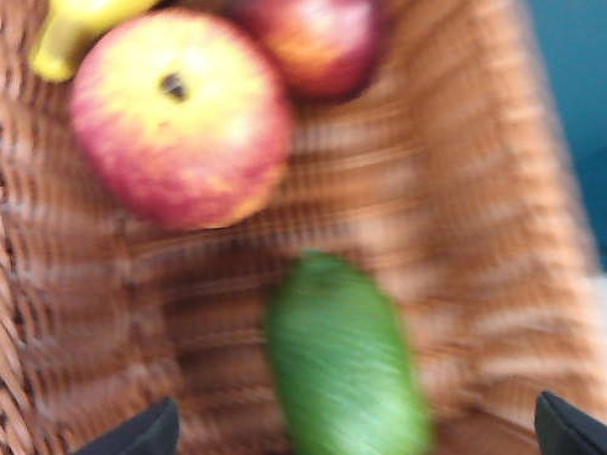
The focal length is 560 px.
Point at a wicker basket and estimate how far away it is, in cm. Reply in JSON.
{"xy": [475, 225], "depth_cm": 22.9}
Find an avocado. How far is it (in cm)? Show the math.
Pixel: (346, 374)
Endpoints: (278, 395), (410, 355)
Apparent size = sqrt((410 - 278)**2 + (395 - 355)**2) = 138 px
True size ~ 4.8 cm
Distance = focal length * true size / apparent size = 560 * 4.8 / 138 = 19.5 cm
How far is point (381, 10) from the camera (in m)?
0.212
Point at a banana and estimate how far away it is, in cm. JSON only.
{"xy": [83, 16], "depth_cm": 20.1}
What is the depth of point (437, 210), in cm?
24.7
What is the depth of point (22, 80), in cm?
19.8
